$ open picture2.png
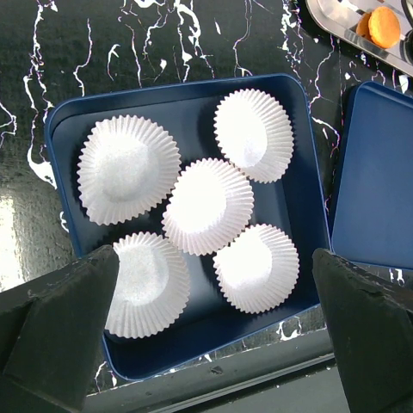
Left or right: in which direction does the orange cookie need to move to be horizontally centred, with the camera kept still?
left
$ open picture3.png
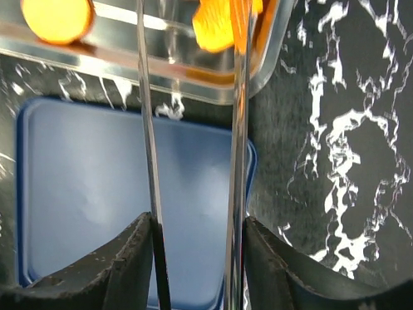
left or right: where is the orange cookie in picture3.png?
left
